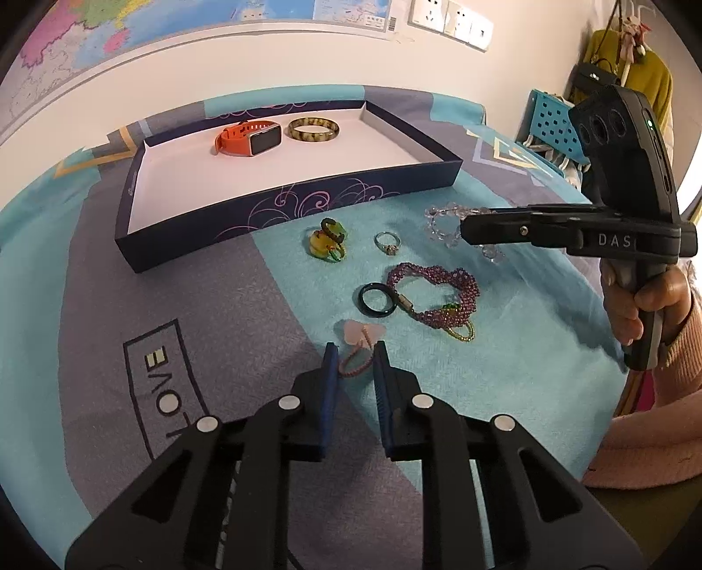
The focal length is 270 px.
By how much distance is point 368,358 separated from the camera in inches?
5.09

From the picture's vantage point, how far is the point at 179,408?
0.097m

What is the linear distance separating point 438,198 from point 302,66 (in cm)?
29.9

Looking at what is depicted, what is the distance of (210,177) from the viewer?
0.673ft

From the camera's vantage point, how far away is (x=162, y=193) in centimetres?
18.6

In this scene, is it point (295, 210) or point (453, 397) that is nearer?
point (453, 397)

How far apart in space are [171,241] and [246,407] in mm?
105

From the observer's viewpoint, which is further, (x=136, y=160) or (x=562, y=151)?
(x=562, y=151)

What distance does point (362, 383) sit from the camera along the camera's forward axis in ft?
0.395

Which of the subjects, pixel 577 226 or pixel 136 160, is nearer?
pixel 577 226

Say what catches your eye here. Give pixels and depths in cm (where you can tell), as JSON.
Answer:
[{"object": "mottled bangle", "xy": [314, 130]}, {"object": "cord", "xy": [362, 342]}, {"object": "purple bead bracelet", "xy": [432, 294]}, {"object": "box", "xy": [281, 206], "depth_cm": 16.7}, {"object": "orange watch", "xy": [248, 140], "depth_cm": 21.2}, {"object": "bed cover", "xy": [132, 285], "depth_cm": 13.1}]

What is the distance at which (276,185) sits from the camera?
0.205 m

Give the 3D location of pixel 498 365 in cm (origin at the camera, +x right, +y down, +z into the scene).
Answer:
(8.3, 4.7, 13.3)

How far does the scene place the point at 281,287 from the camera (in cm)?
14.8

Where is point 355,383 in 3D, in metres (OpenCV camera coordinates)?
(0.001, 0.047, 0.120)

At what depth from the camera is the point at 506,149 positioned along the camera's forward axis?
0.386m

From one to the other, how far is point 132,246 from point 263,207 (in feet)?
0.284

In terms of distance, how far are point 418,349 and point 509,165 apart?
35.4 cm
